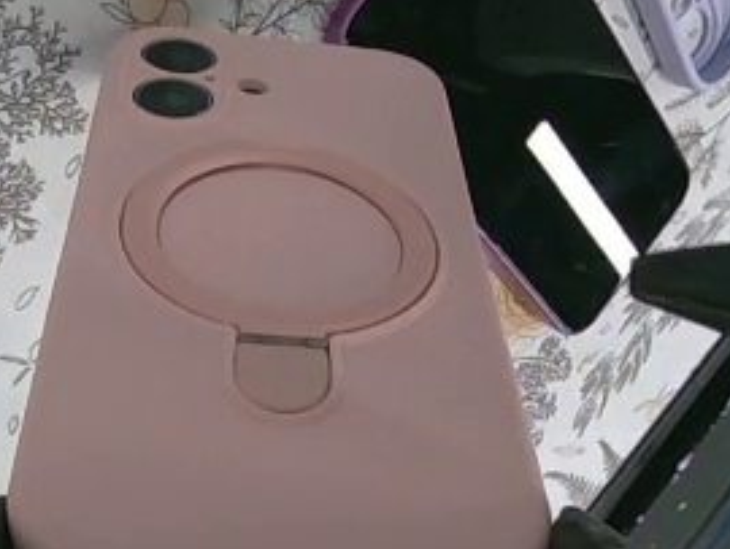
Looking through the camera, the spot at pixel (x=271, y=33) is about 10.5 inches away.
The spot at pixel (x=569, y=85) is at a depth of 12.6 inches.
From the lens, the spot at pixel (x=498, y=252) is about 12.7 inches away.
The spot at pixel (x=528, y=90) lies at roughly 12.3 inches from the camera.
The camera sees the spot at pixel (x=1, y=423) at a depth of 10.0 inches.
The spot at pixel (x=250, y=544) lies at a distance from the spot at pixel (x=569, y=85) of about 8.7 inches.
